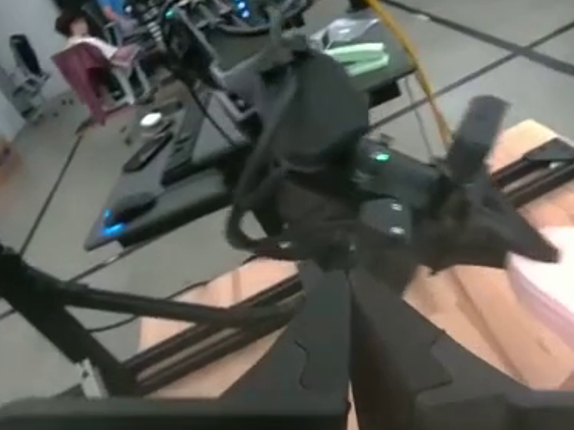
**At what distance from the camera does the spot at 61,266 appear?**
Maybe 127.8 in.

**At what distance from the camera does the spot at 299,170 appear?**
Maybe 13.5 in.

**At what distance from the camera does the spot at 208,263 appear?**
Maybe 100.3 in.

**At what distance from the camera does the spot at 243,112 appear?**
Maybe 14.8 in.

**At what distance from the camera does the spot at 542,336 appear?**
Maybe 21.1 in.

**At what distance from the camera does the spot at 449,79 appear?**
Maybe 113.4 in.

